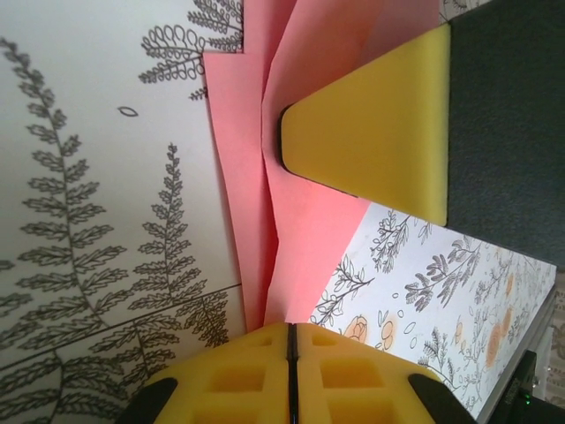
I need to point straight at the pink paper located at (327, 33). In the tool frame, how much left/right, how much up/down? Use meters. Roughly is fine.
0.01 meters to the right; 0.08 meters up
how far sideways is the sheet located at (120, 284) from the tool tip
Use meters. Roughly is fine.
0.03 meters to the left
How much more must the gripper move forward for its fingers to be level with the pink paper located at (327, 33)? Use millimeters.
37 millimeters
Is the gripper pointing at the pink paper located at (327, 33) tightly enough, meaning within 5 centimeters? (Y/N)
N
